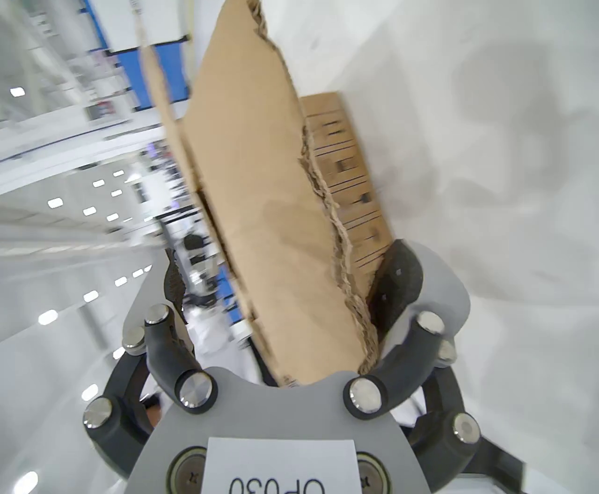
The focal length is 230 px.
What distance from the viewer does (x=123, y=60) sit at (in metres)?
2.96

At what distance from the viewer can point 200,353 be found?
1.675 ft

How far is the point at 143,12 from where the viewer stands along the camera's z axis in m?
2.38

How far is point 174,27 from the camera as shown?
2.72 meters

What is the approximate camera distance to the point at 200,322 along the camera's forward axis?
497 millimetres

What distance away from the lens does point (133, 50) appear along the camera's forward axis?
9.375ft
